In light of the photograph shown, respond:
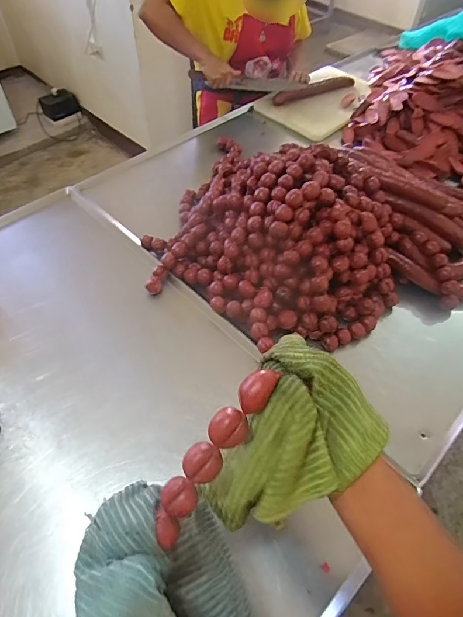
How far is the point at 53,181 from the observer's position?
2.395 m

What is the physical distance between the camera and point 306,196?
30.55 inches

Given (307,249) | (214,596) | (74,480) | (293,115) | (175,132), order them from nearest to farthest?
(214,596) < (74,480) < (307,249) < (293,115) < (175,132)

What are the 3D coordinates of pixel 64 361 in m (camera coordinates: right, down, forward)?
(-0.329, 0.104, 0.781)

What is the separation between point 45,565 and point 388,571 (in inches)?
19.34

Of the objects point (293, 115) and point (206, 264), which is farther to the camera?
point (293, 115)

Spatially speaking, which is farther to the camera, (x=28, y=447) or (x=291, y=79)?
(x=291, y=79)

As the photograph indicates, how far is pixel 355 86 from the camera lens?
4.635 feet

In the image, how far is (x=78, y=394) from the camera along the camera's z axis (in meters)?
0.737

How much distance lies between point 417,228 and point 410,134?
46.1 centimetres

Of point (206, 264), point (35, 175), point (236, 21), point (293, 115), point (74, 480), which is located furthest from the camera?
point (35, 175)

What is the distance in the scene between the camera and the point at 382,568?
0.359m

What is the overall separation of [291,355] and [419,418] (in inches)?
20.08

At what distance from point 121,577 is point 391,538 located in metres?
0.238

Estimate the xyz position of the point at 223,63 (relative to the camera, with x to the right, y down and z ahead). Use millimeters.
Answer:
(-26, -741, 1202)

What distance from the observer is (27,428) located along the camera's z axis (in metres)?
0.696

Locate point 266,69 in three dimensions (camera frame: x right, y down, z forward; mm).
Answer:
(114, -787, 1307)

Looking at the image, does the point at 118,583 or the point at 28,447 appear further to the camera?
the point at 28,447

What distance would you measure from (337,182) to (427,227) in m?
0.247

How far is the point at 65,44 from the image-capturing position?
7.388 feet

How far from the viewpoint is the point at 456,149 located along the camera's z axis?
114.0cm

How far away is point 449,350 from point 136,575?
781 mm

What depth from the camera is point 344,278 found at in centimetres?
80.3
